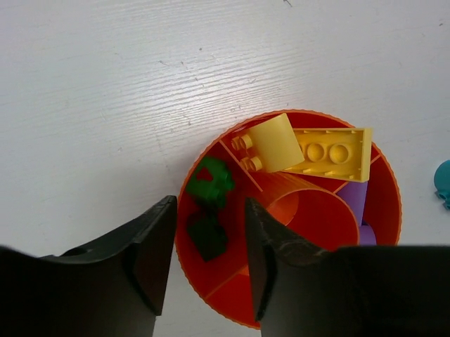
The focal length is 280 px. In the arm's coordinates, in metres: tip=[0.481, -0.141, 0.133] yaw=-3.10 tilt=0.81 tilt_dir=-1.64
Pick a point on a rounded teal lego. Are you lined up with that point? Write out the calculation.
Rounded teal lego: pixel (443, 172)
Spot straight below the gripper: (205, 188)
Error right in the image ~ 0.241 m
Error up in the image ~ 0.004 m
Image right, in the arm's axes = (cos(yaw), sin(yaw)) = (cos(-3.10), sin(-3.10)) = (-0.999, -0.042)
Image up, in the arm's axes = (-sin(yaw), cos(yaw)) = (0.042, -0.999)
Move = error right * image right + error up * image up = 0.241 * (-0.999, -0.042) + 0.004 * (0.042, -0.999) = (-0.241, -0.014) m
Goal = tip + move = (0.481, -0.141) + (-0.241, -0.014) = (0.240, -0.155) m
Distance to move = sqrt((-0.241)**2 + (-0.014)**2) = 0.241 m
Lined up (within 0.02 m)? 0.241 >= 0.02, so no
